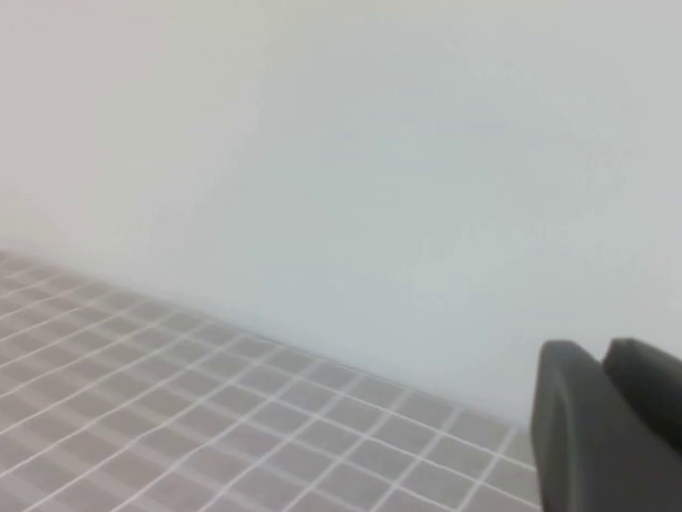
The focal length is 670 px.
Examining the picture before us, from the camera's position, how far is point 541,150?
47.5cm

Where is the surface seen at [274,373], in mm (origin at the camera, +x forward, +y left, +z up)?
(612, 60, -107)

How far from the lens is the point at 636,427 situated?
0.252ft

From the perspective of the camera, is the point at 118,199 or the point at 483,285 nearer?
the point at 483,285

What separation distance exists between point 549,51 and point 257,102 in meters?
0.245

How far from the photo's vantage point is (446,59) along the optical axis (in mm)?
492

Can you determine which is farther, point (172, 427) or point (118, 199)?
point (118, 199)

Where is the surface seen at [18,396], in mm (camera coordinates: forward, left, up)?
(581, 277, -121)

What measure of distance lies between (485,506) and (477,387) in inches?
4.64

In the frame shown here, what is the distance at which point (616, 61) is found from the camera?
43.6cm

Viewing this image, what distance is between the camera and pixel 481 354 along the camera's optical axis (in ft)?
1.789

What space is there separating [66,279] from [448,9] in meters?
0.546

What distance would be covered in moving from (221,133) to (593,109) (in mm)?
320

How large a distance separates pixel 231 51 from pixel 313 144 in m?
0.110

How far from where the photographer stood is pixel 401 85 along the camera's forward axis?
1.682 ft

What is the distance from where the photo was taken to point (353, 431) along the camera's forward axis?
533 mm

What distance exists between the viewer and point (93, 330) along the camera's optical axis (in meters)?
0.684

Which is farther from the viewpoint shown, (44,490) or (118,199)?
(118,199)

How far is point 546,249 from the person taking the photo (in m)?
0.494

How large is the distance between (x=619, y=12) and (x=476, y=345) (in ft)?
0.857

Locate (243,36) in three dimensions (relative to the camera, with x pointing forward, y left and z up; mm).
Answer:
(572, 82, 185)
